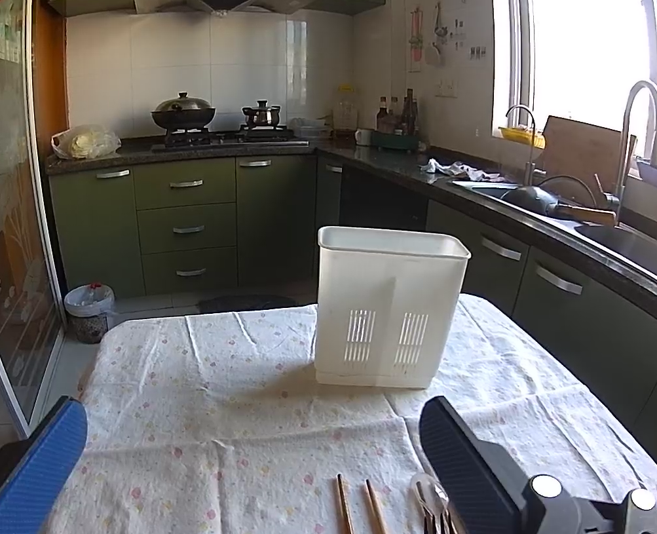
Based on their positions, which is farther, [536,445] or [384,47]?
[384,47]

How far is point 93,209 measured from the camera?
5.226 feet

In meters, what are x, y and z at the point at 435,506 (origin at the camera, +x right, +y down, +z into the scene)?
(0.097, 0.193, 0.284)

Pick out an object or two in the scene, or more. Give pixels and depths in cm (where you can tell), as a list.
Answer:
- clear spoon (428, 490)
- white caddy (390, 308): 38.5 cm
- tabletop (190, 489): 27.9 cm
- flowered cloth (230, 384): 41.1 cm

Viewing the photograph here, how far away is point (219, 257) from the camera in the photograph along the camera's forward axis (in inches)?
77.03

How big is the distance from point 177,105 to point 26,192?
2.697 ft

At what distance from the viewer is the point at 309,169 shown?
1940 mm

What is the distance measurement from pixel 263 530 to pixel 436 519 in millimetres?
138

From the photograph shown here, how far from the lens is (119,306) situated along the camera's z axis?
1.823 metres

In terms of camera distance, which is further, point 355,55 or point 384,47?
point 355,55

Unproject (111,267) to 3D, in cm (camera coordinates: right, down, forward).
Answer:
(-103.7, -0.6, 173.9)

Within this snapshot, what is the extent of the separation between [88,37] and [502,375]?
7.945 ft

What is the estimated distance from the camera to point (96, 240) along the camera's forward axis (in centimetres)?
165.6

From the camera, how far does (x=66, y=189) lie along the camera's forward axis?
1500 mm

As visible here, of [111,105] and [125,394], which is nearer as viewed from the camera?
[125,394]

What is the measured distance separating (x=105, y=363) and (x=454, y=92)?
72.81 inches

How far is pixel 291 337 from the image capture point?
1.679 ft

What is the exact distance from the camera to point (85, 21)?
1654mm
